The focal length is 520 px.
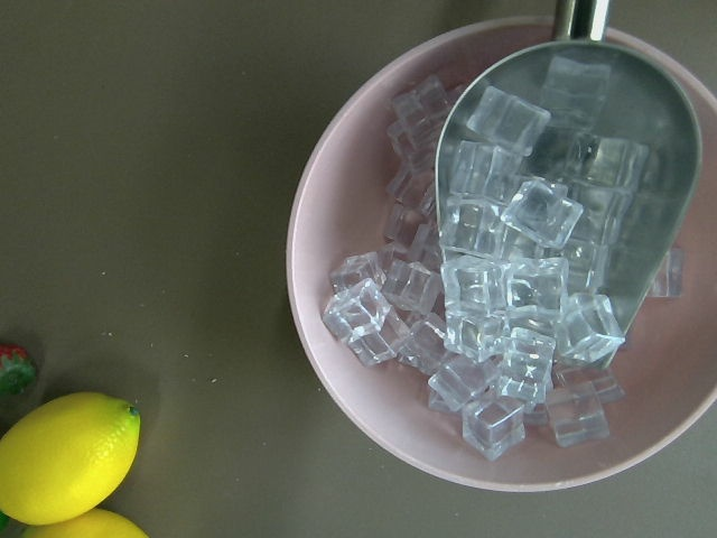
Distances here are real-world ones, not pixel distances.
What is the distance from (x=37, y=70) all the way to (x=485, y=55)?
0.896ft

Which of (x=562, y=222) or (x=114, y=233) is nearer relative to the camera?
(x=562, y=222)

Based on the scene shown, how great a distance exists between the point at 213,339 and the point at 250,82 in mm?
161

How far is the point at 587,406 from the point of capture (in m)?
0.247

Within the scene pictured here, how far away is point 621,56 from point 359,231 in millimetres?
149

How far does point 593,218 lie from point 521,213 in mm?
31

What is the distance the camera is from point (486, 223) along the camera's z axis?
22.8 cm

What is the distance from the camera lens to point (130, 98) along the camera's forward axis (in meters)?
0.318

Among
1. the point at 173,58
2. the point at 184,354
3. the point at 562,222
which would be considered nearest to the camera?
the point at 562,222

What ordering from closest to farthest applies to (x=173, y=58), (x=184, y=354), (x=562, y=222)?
(x=562, y=222) < (x=173, y=58) < (x=184, y=354)

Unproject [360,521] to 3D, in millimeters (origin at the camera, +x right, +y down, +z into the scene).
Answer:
(0, 168, 341)

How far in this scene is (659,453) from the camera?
0.325 m

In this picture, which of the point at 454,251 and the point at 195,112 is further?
the point at 195,112

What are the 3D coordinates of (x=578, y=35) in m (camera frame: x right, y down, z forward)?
(0.080, -0.085, 0.190)

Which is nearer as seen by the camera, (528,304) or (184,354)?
(528,304)

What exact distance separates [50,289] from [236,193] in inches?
5.47

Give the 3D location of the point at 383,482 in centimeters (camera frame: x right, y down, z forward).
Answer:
(1.5, 14.0, 33.7)

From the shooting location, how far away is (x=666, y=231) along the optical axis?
0.207 m

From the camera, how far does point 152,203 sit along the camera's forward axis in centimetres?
32.5

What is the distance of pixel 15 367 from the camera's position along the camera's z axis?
0.321 meters

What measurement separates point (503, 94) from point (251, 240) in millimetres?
176

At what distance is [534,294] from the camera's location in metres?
0.225

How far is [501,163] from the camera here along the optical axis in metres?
0.226
